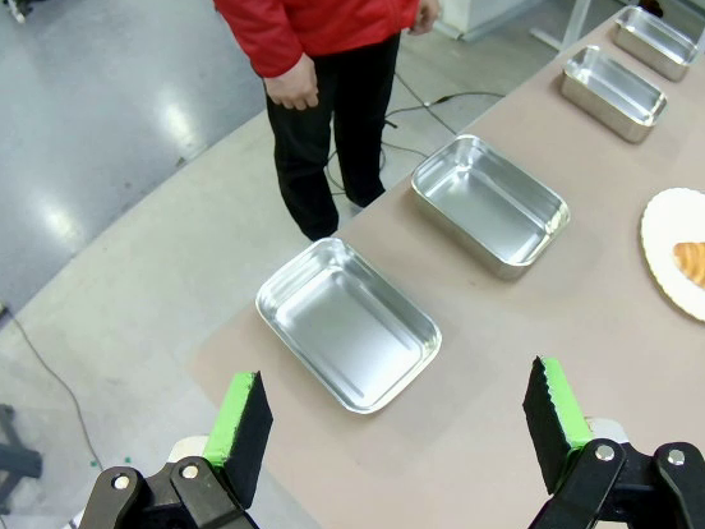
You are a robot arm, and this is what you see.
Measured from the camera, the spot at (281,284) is 20.1 inches away.
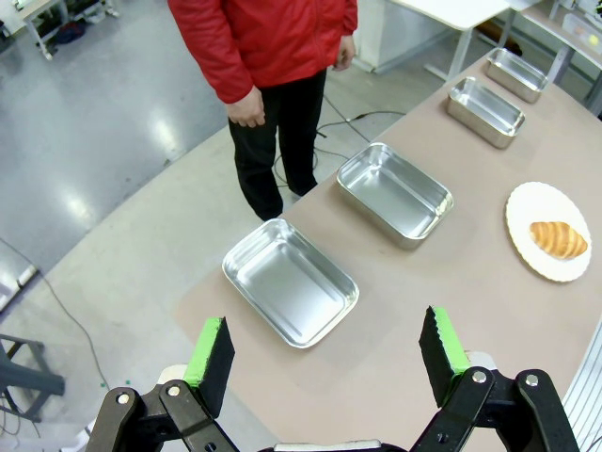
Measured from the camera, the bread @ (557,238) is 20.1 inches away.
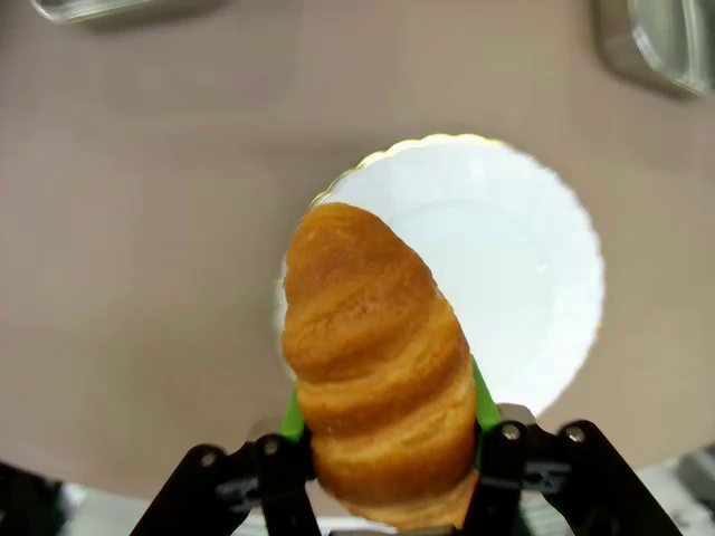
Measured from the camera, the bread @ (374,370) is 3.8 inches away.
